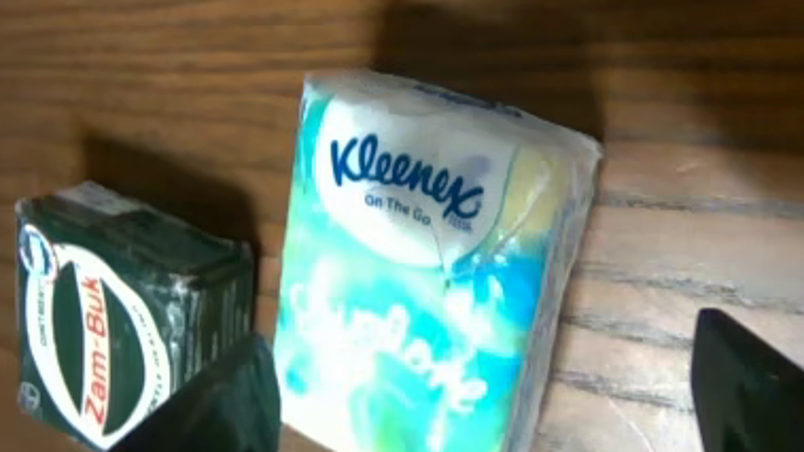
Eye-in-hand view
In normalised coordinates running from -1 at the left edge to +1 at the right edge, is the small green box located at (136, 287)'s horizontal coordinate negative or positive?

negative

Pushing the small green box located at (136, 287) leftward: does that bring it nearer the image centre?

no

